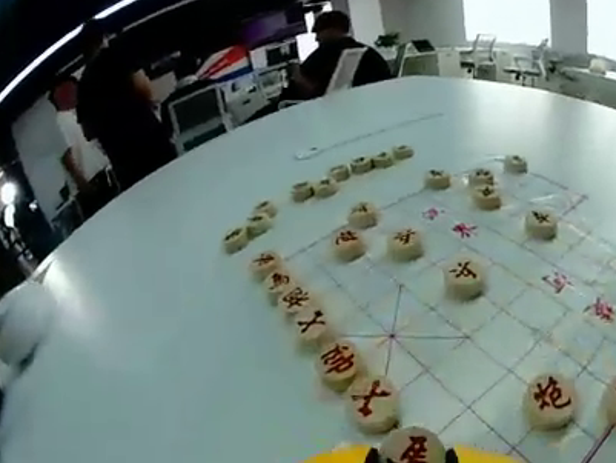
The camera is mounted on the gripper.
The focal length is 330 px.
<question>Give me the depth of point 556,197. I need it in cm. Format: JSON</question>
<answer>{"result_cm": 23.7}</answer>
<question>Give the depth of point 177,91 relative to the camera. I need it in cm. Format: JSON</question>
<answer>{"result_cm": 229.9}</answer>
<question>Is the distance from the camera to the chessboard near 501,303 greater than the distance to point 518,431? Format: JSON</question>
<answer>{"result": true}</answer>
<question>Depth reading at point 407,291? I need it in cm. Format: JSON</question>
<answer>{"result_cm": 19.6}</answer>
